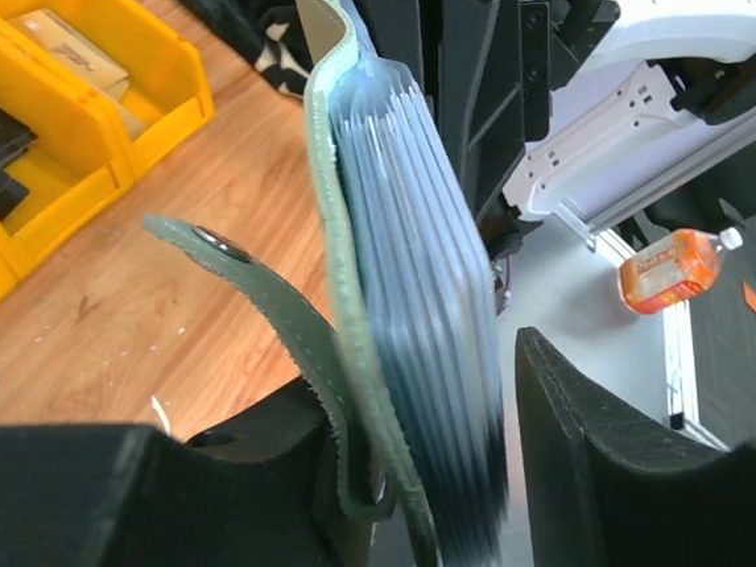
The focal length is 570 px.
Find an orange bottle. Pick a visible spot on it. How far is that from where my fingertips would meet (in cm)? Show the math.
Where the fingertips would meet: pixel (457, 327), depth ≈ 14.9 cm
Orange bottle: pixel (669, 273), depth ≈ 90.2 cm
Ahead = object depth − fingertip depth = 90.2 − 14.9 = 75.3 cm
Right of the fingertips ≈ 33.3 cm
Down from the fingertips ≈ 0.9 cm
Distance = √(ahead² + right² + down²) = √(75.3² + 33.3² + 0.9²) = 82.3 cm
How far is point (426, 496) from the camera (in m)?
0.091
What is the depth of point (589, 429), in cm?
7.7
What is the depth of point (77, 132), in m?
0.431
